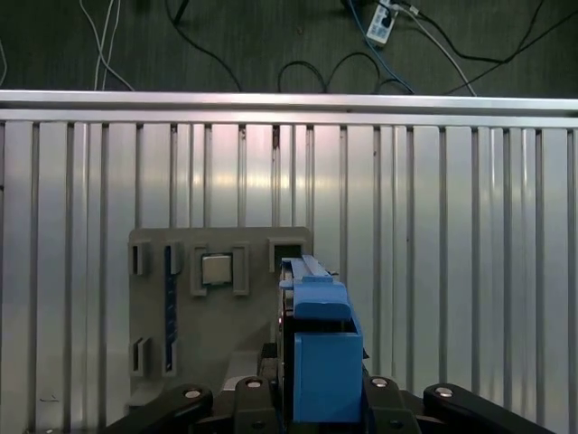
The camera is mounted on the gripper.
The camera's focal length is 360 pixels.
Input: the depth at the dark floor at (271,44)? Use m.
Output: Maybe 1.267 meters.
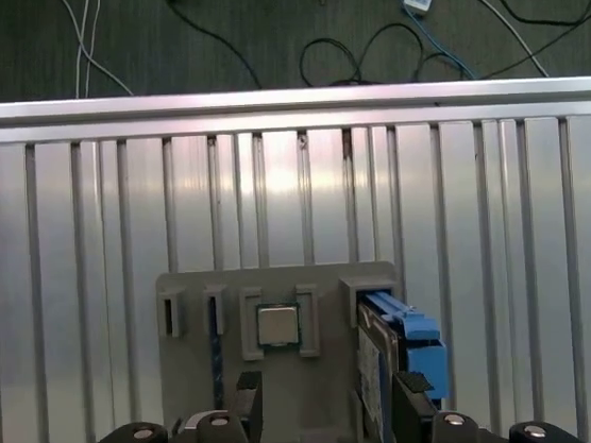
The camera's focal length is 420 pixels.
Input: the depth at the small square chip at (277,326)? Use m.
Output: Maybe 0.351 meters.
